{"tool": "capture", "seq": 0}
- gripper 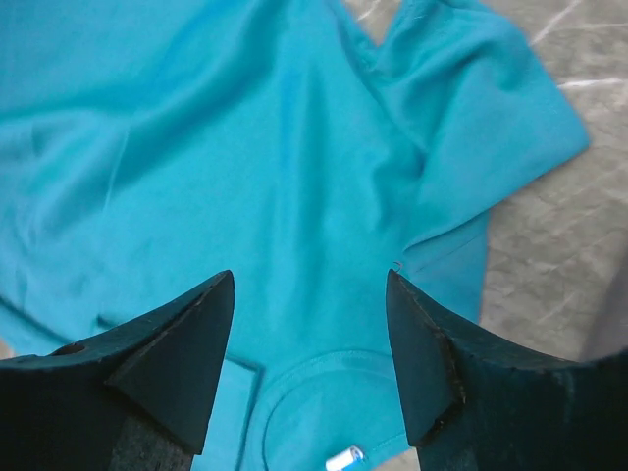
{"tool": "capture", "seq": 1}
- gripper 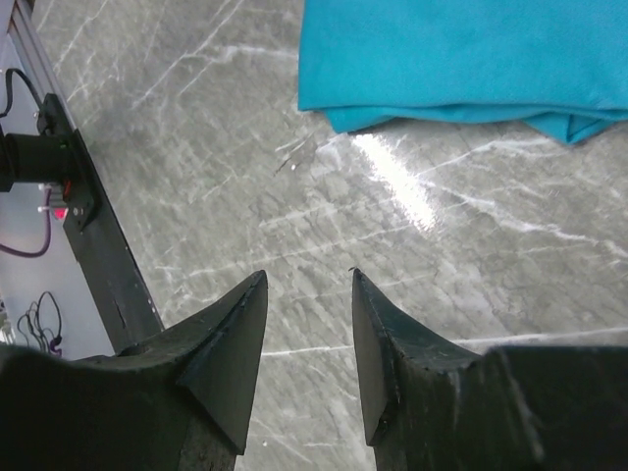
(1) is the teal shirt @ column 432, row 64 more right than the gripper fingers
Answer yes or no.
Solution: yes
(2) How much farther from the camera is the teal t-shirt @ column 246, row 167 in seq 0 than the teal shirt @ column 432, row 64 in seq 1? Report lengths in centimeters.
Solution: 6.4
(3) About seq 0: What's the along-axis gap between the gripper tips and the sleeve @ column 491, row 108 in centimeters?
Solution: 11.2
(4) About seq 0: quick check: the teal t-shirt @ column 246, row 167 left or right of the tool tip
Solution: left
